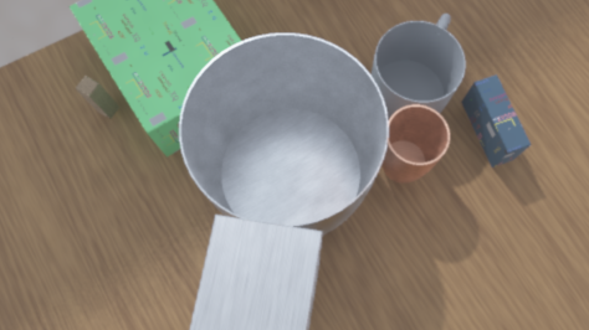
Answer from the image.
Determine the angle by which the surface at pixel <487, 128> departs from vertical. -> Around 0°.
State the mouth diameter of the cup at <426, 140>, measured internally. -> Around 0.05 meters.
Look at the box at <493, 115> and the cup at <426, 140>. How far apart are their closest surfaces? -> Around 0.06 meters.
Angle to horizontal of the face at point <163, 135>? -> Around 90°.
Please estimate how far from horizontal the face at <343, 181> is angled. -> Around 0°.
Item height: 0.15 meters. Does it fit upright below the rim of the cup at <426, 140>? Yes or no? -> No.
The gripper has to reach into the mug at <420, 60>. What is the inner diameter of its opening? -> Around 0.08 meters.
